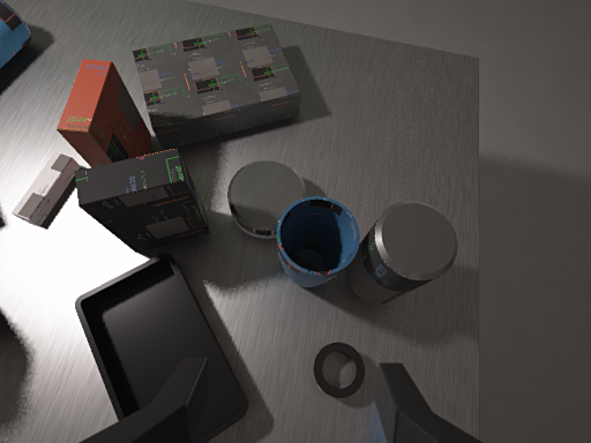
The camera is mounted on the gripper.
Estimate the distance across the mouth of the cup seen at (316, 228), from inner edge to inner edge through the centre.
approximately 6.2 centimeters

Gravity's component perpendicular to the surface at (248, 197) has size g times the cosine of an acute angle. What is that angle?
approximately 0°

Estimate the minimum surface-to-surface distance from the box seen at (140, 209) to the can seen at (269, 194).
approximately 2.7 centimeters

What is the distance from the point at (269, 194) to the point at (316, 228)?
approximately 6.6 centimeters

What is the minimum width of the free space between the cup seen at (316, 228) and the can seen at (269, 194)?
approximately 1.5 centimeters

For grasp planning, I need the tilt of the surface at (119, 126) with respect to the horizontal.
approximately 90°

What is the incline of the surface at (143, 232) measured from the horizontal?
approximately 90°

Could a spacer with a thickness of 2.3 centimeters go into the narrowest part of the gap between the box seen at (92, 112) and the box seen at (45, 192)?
yep

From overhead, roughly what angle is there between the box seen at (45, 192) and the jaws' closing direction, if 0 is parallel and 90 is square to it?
approximately 72°

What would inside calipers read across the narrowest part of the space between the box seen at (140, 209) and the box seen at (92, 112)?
approximately 3.9 centimeters

